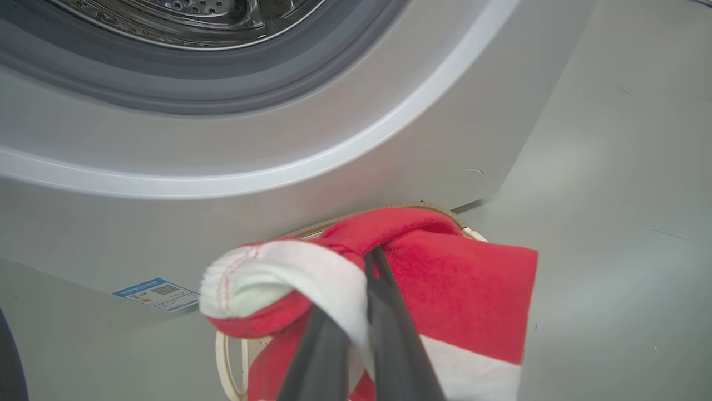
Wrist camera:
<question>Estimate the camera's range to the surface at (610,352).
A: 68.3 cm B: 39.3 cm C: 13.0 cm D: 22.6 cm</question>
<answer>B</answer>
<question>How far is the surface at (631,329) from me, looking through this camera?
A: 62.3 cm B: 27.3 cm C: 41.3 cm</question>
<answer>C</answer>
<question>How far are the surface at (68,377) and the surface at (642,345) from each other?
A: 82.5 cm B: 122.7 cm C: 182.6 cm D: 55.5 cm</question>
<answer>A</answer>
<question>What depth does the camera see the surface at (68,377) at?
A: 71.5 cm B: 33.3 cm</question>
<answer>B</answer>
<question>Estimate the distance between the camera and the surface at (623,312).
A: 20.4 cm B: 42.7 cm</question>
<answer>B</answer>
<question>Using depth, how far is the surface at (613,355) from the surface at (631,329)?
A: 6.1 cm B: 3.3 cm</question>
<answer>A</answer>
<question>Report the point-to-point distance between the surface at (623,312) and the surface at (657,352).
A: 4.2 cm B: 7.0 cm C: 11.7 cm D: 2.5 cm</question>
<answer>B</answer>
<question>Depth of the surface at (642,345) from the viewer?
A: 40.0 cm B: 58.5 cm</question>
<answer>A</answer>
